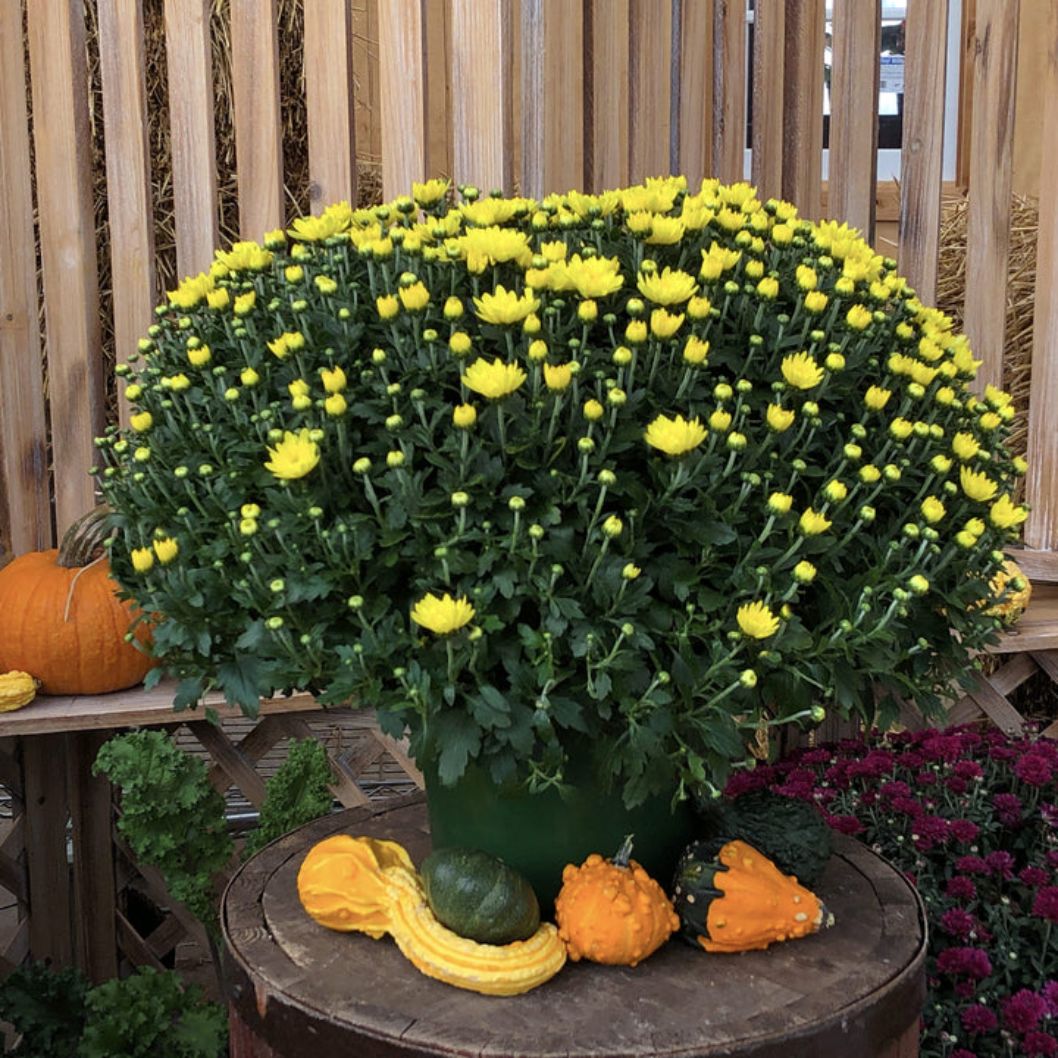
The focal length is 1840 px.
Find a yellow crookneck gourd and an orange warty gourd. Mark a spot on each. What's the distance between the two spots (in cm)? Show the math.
Yellow crookneck gourd: at (412, 923), depth ≈ 139.3 cm
Orange warty gourd: at (741, 900), depth ≈ 138.8 cm
Offset across the image ≈ 24.9 cm
Depth offset = 139.3 - 138.8 = 0.5 cm
Distance = √(offset across the image² + depth offset²) = √(24.9² + 0.5²) = 24.9 cm
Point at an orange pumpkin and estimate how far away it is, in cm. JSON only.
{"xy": [613, 910], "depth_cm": 135.7}
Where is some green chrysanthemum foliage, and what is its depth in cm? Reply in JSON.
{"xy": [563, 479], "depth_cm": 128.3}
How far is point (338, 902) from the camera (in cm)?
143.9
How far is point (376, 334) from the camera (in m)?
1.362
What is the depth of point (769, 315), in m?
1.378
